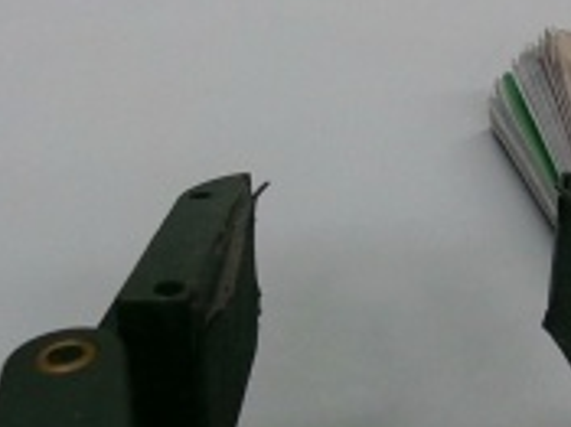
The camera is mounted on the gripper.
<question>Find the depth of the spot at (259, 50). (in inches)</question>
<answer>8.3 inches.</answer>
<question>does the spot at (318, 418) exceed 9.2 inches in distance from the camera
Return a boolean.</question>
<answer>False</answer>
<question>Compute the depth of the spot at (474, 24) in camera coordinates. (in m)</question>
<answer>0.213 meters.</answer>
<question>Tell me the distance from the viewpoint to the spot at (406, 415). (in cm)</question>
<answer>12.9 centimeters.</answer>
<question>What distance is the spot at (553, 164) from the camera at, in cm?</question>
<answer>14.8 centimeters.</answer>
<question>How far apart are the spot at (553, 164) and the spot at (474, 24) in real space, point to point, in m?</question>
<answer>0.080 meters.</answer>
